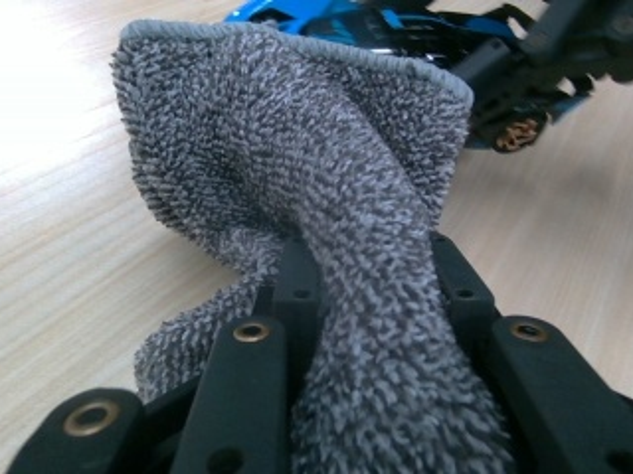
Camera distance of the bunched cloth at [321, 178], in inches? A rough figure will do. approx. 3 inches
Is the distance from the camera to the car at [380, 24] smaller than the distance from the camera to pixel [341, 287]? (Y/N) N
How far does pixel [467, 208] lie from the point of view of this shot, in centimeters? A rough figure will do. approx. 20 centimeters
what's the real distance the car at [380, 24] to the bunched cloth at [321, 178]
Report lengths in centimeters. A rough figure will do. approx. 10 centimeters
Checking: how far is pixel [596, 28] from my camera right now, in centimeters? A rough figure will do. approx. 13 centimeters
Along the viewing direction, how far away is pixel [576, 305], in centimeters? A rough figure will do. approx. 18 centimeters
